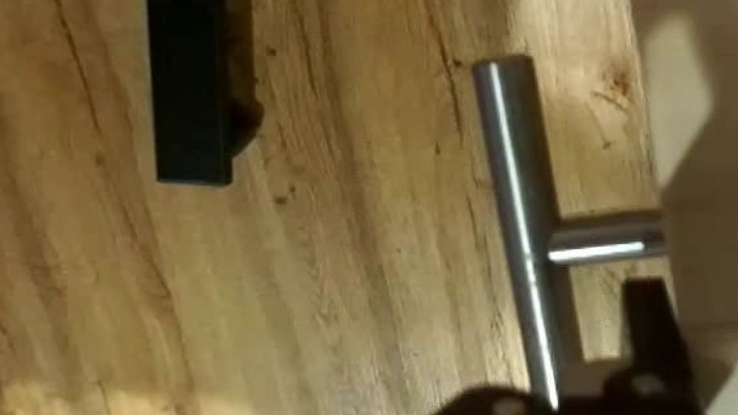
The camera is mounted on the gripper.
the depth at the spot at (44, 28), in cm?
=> Approximately 106.7 centimeters.
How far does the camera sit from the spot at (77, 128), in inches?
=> About 42.6 inches.
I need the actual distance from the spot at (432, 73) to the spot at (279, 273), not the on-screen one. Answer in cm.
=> Just about 27.1 centimeters.
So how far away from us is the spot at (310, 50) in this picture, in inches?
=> It's 38.9 inches away.
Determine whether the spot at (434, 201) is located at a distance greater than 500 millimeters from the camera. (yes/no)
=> Yes.
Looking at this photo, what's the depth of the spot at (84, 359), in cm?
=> Estimated at 113.8 centimeters.
